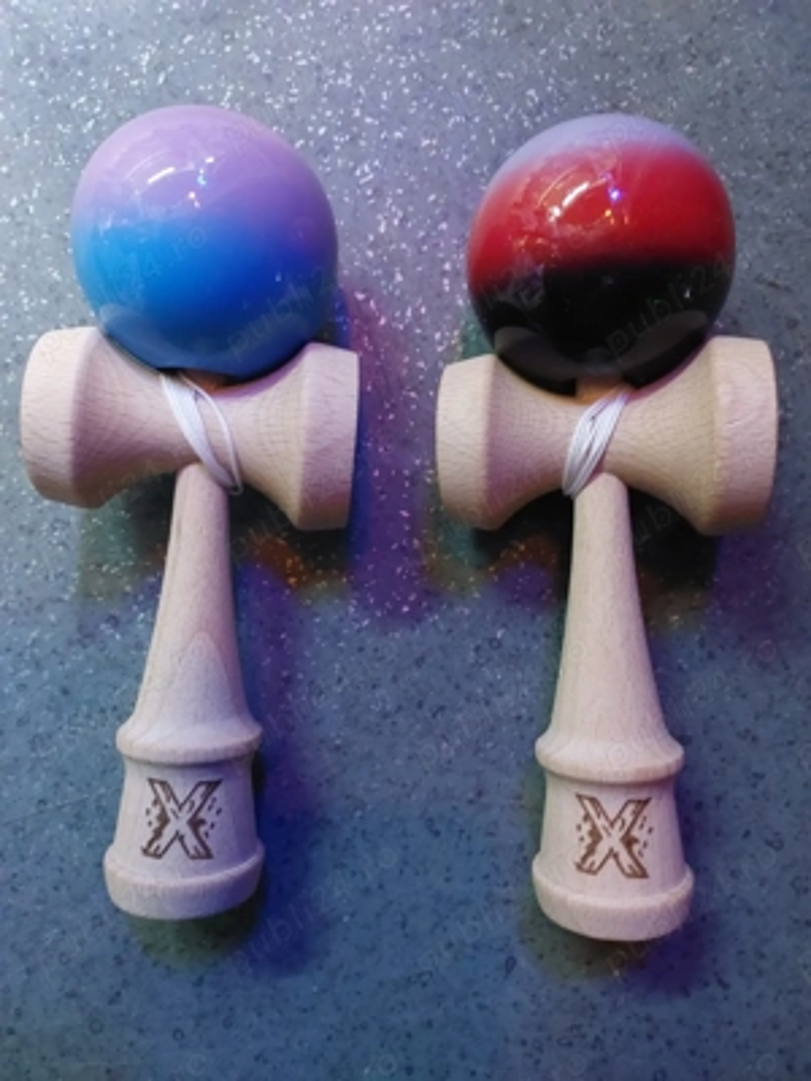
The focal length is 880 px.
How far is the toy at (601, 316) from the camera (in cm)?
20.2
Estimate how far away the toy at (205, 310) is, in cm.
20.4
